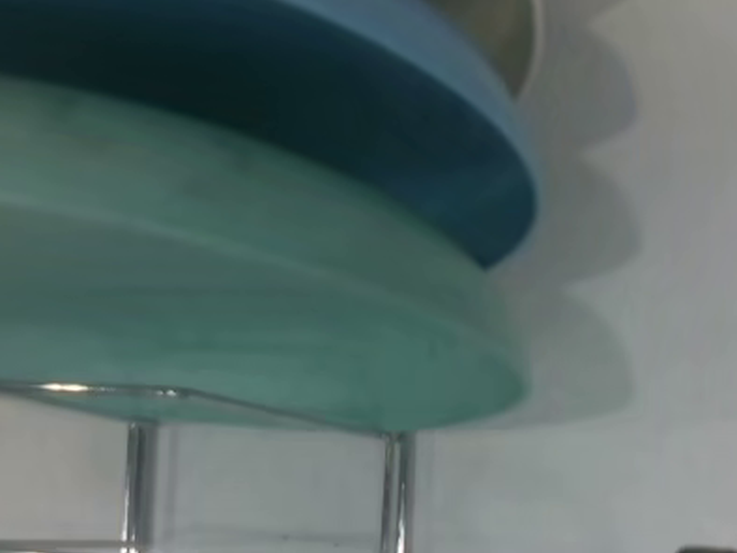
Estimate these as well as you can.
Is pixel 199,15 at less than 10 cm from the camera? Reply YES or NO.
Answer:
NO
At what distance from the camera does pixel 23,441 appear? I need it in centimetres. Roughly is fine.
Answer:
roughly 37 cm
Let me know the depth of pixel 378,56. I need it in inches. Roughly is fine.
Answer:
roughly 8 in
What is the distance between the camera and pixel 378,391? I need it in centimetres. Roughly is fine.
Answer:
roughly 25 cm
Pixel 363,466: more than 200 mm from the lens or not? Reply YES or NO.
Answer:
YES
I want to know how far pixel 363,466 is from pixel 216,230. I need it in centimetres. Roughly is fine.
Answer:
roughly 18 cm
